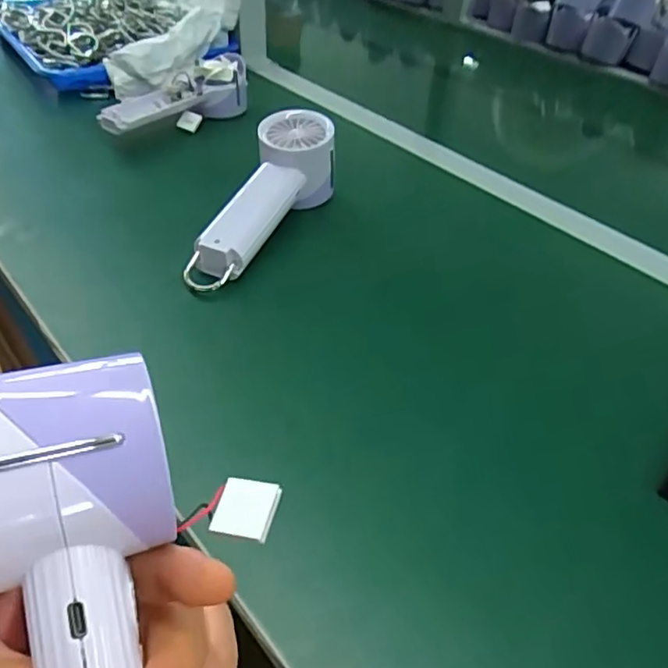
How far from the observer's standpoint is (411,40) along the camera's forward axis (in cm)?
107.9

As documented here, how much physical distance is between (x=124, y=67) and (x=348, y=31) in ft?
2.095

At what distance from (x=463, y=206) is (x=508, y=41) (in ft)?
1.881

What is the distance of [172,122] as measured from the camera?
62.0 centimetres

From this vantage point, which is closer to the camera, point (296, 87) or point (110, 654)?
point (110, 654)

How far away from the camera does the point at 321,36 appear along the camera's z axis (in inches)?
48.83

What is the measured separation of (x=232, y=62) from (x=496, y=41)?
55.5 centimetres

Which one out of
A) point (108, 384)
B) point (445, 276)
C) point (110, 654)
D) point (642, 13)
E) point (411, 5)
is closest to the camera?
point (110, 654)

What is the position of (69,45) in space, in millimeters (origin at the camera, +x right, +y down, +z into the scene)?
(-320, -350, 718)

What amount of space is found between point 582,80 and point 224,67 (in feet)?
1.902

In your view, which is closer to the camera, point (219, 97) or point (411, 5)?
point (219, 97)

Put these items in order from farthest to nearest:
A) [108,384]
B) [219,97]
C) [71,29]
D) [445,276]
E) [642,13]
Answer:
1. [642,13]
2. [71,29]
3. [219,97]
4. [445,276]
5. [108,384]

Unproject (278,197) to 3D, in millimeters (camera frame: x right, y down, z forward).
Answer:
(-45, -109, 473)

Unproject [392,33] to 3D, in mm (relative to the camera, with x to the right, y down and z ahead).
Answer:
(107, -554, 1092)

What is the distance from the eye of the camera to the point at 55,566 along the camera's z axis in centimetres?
15.9

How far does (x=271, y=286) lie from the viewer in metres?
0.474

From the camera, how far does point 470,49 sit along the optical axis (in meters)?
1.040

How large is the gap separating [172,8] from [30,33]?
7.24 inches

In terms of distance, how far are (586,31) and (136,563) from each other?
0.974m

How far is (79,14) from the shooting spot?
29.57 inches

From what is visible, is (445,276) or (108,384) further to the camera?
(445,276)

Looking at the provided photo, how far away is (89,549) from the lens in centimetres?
16.4

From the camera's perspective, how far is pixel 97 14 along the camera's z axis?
0.741 meters
